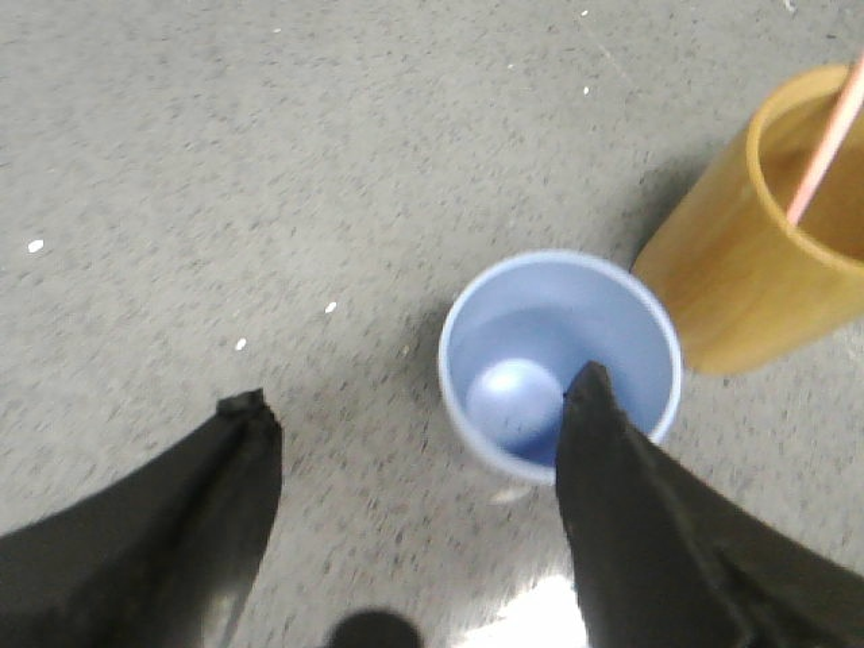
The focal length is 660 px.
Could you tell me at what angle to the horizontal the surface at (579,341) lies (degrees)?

86

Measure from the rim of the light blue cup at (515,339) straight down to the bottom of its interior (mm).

101

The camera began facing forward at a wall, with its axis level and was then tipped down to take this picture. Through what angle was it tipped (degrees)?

73

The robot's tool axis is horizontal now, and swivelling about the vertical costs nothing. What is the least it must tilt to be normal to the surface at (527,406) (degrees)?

89

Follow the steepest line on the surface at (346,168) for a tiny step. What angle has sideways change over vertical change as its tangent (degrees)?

90

